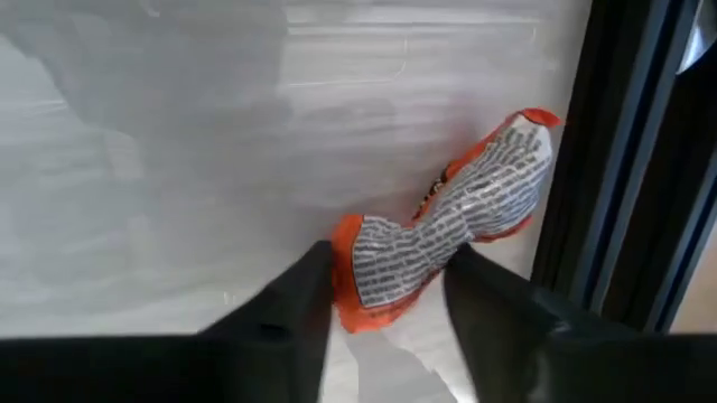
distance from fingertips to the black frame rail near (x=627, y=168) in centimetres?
9.0
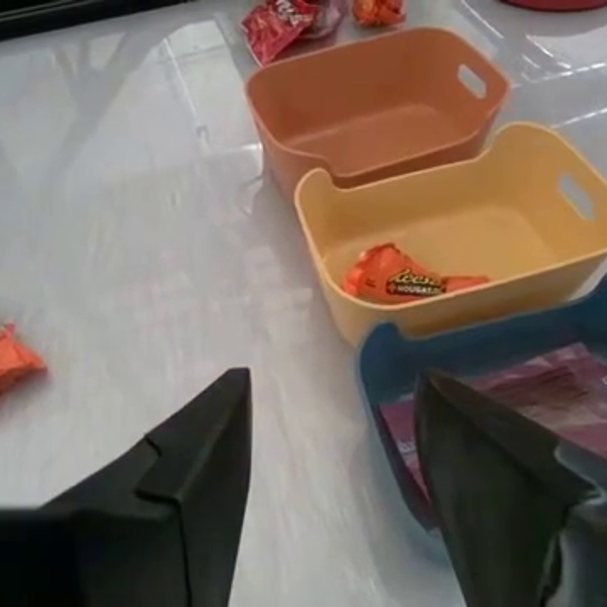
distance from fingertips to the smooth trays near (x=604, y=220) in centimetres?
23.2
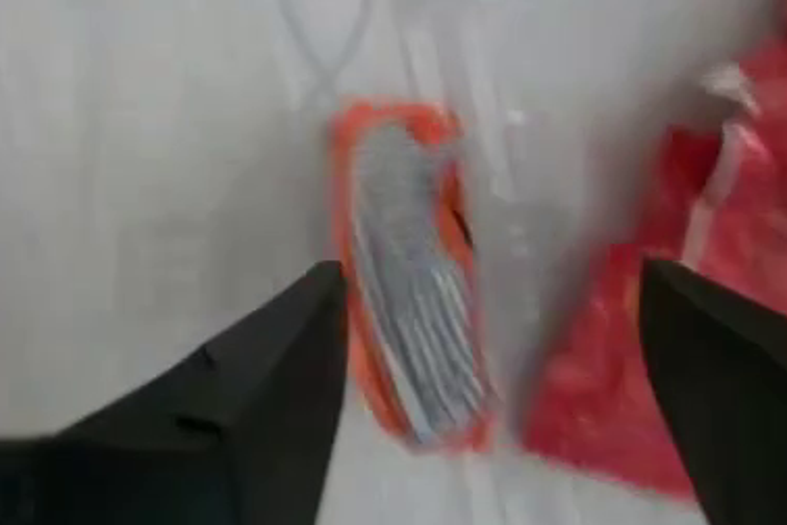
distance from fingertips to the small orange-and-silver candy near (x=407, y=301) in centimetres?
3.3
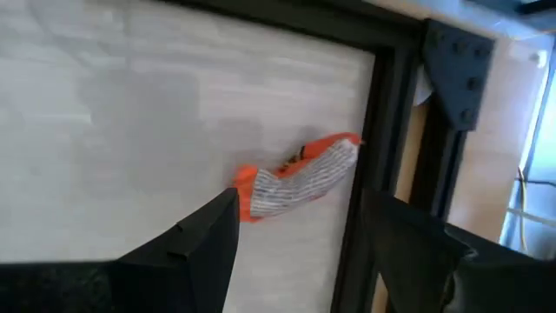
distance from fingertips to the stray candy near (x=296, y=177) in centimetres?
4.7
